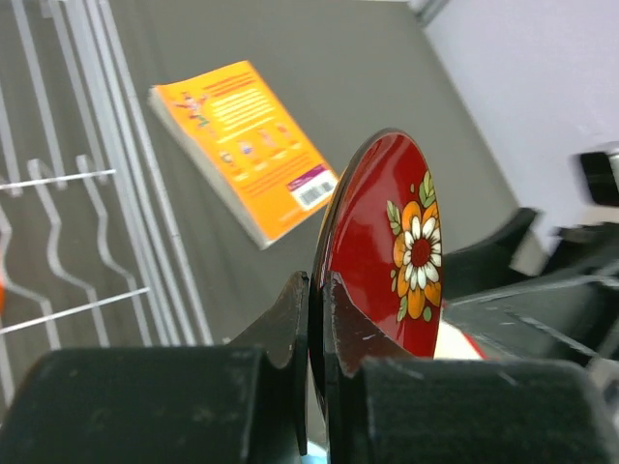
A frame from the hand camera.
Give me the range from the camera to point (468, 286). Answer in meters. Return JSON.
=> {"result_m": 0.304}
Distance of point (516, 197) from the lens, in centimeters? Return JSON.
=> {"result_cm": 61.6}
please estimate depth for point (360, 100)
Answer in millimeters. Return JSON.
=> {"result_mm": 530}
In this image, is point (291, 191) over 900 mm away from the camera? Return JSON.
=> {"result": false}
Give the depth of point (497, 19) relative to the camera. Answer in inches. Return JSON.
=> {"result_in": 23.8}
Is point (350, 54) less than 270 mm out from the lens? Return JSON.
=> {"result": false}
